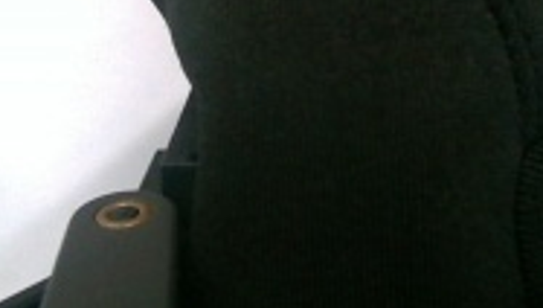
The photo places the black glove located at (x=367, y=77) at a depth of 7 cm.
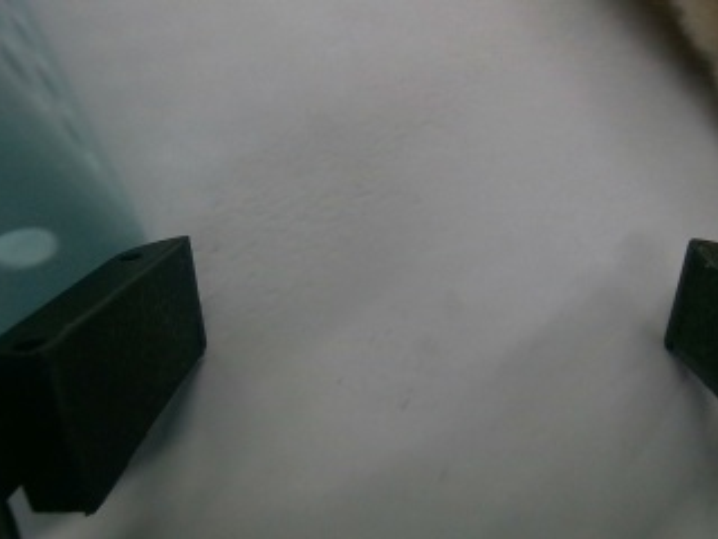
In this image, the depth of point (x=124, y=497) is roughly 9 cm.
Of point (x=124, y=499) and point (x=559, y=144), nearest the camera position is point (x=124, y=499).
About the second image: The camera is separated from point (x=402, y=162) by 11 cm.
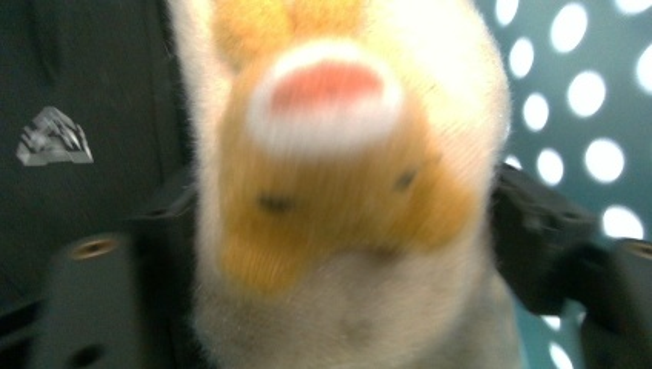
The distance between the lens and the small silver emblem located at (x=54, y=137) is 8 cm.
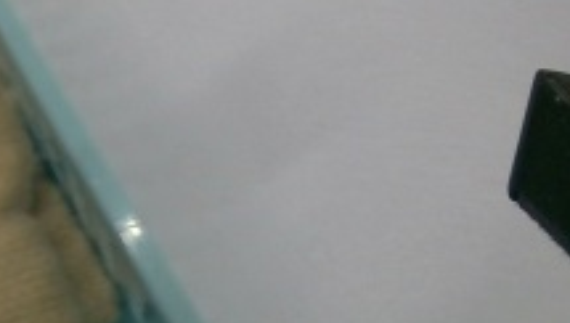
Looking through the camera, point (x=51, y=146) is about 16 cm away.
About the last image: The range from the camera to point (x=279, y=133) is 22 cm.
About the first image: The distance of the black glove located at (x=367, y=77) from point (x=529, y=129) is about 2 cm.
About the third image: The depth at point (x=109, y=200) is 8 cm.
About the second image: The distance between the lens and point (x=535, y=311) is 10 cm.
